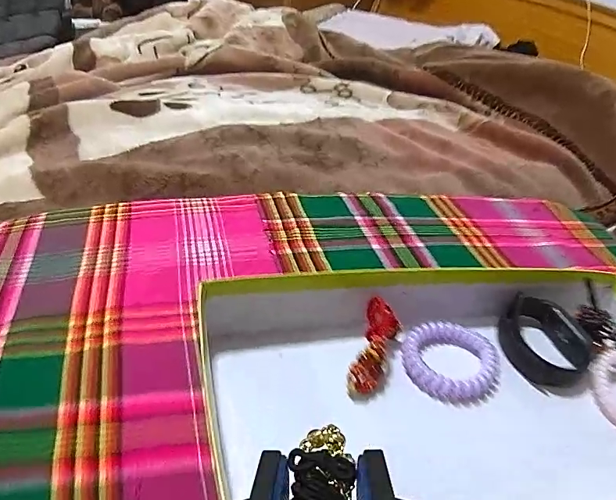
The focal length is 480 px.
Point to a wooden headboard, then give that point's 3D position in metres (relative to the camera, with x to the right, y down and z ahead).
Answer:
(607, 37), at (0.843, -0.670, 1.110)

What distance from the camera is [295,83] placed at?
0.93m

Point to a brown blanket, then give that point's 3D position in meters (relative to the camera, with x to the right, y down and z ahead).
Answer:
(216, 123), at (-0.130, -0.184, 0.662)

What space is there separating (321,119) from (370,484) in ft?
2.26

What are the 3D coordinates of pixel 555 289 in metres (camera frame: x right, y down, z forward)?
(0.158, 0.020, 0.279)

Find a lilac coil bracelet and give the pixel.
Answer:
(450, 361)

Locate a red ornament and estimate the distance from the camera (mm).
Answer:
(376,345), 219 mm

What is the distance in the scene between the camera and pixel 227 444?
18.5 centimetres

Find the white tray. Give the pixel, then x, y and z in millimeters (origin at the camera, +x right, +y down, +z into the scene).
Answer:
(255, 373), at (-25, 57, 220)

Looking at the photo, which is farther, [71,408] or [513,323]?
[513,323]

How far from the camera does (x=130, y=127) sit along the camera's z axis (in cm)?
63.6

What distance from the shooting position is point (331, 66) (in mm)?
1114

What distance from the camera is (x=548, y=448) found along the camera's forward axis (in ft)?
0.64

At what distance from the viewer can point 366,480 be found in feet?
0.32

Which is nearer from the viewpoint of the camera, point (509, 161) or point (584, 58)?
point (509, 161)

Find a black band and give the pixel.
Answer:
(544, 341)

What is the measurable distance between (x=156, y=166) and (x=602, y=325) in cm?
48.1

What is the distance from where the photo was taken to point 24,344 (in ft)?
0.71

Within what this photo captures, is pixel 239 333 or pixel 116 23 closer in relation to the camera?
pixel 239 333

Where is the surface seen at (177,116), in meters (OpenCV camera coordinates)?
(-0.189, -0.202, 0.672)

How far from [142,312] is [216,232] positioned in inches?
3.62

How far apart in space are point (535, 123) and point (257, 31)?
727 millimetres

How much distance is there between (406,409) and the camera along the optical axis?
0.21 m
